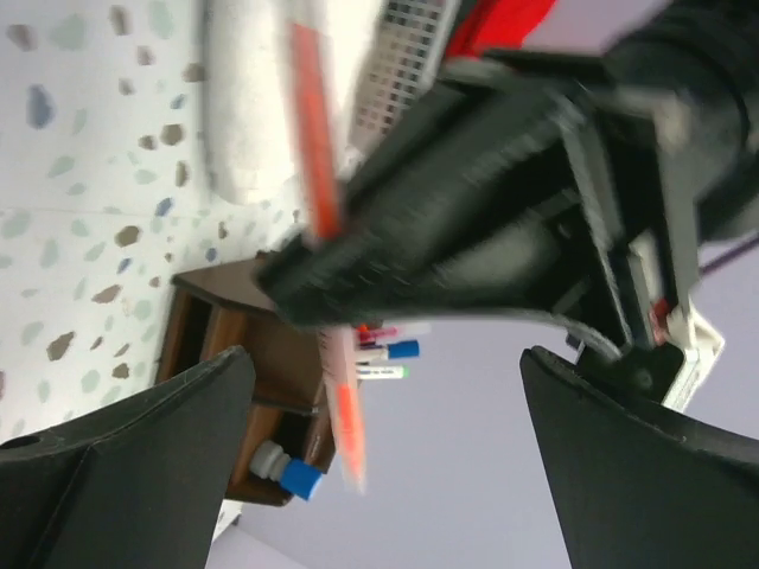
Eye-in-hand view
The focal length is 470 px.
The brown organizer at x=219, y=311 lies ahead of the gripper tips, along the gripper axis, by 0.13 meters.
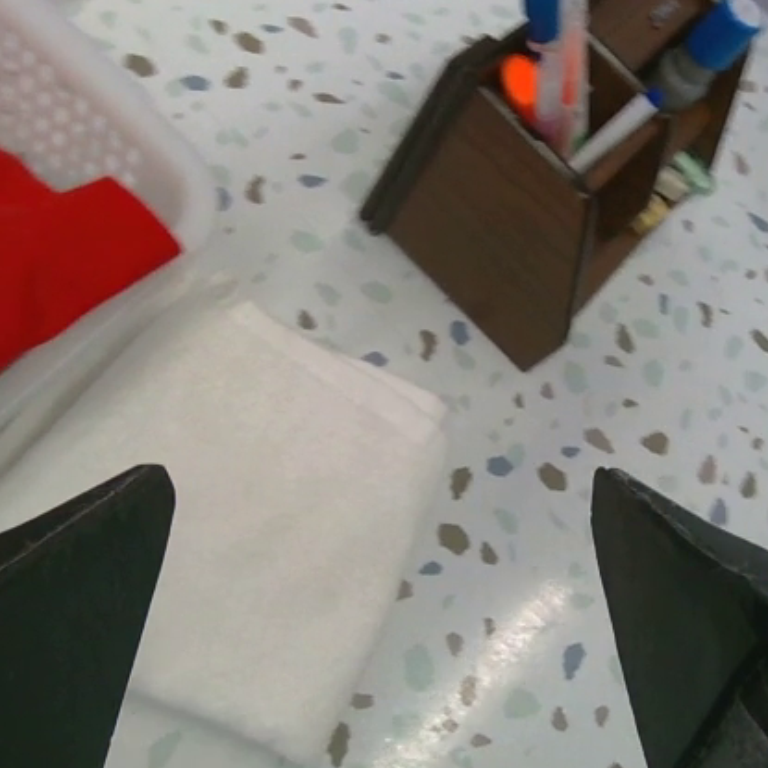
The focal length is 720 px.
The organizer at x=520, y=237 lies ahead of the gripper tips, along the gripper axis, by 0.20 meters.
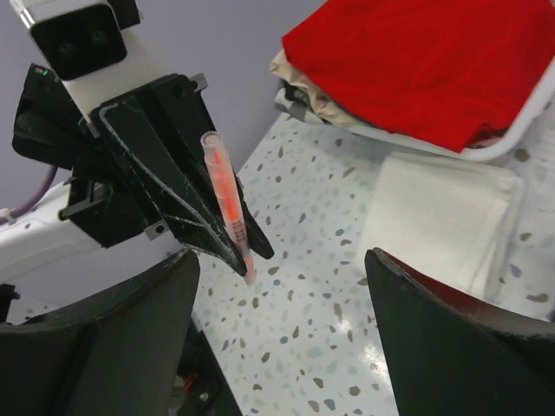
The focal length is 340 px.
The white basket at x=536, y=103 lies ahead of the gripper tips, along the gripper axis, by 0.22 meters.
